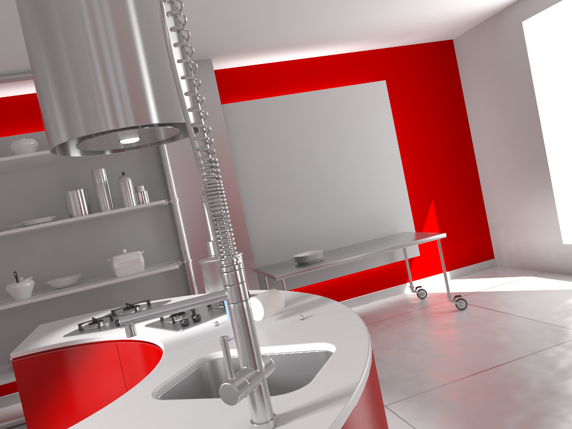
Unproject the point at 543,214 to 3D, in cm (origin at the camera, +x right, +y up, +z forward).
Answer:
(250, 0, 481)

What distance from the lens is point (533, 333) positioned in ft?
11.2

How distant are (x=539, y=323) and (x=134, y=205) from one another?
3114 mm

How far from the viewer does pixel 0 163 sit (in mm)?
3570

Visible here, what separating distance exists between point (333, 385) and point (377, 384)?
23cm

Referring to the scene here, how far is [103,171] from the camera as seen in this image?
12.4 feet

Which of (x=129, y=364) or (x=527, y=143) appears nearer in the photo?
(x=129, y=364)

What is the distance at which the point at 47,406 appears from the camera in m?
2.03

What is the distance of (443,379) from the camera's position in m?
2.98

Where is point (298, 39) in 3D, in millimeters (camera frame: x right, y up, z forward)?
(111, 1546, 4386)

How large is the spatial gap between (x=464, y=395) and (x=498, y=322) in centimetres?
123

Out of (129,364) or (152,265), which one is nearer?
(129,364)

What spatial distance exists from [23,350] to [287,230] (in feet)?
9.43

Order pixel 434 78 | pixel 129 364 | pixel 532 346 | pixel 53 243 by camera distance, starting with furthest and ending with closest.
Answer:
pixel 434 78
pixel 53 243
pixel 532 346
pixel 129 364

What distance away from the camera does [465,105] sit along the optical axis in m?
5.56

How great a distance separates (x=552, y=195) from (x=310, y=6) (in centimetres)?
287

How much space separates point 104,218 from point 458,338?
299cm

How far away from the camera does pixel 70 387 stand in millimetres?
2028

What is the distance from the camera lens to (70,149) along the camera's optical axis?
2.25 meters

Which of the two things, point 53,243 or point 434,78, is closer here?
point 53,243

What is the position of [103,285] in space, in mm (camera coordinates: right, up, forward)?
(-1340, -519, 3640)

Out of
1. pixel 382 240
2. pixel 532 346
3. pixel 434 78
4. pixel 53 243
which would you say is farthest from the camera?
pixel 434 78

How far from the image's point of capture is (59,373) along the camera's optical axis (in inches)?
79.7
